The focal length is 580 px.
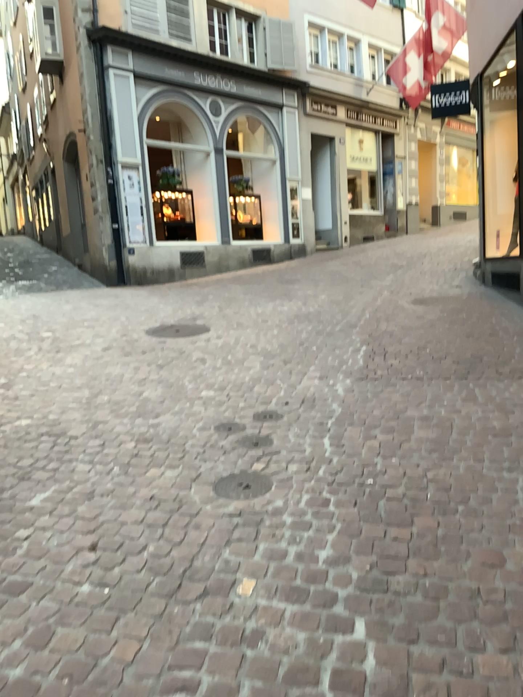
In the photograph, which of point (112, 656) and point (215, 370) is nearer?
point (112, 656)

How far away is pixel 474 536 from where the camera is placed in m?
2.23

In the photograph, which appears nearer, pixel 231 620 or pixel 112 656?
pixel 112 656

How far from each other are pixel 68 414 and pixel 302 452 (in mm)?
1673

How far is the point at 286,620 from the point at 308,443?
1447mm

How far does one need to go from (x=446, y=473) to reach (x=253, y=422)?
1.28m

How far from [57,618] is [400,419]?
2.22 m

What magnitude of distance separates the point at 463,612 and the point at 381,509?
67 centimetres

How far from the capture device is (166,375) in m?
4.66

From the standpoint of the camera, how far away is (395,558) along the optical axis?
7.02ft

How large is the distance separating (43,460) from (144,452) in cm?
54

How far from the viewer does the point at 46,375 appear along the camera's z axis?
475 centimetres

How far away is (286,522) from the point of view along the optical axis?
2434 mm

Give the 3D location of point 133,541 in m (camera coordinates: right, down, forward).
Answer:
(-0.51, 0.81, 2.36)

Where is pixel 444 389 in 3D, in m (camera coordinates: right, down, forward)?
(1.24, 0.33, 3.94)

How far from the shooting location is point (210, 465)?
3.04 metres

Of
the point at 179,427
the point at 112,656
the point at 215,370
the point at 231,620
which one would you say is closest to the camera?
the point at 112,656

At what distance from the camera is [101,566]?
2.20 meters

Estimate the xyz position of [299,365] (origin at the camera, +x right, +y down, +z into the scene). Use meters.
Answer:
(0.33, 0.20, 4.85)

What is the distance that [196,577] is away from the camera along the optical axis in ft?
6.90

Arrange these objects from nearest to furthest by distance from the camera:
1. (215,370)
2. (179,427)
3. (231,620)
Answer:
(231,620), (179,427), (215,370)

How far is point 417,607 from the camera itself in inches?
73.9
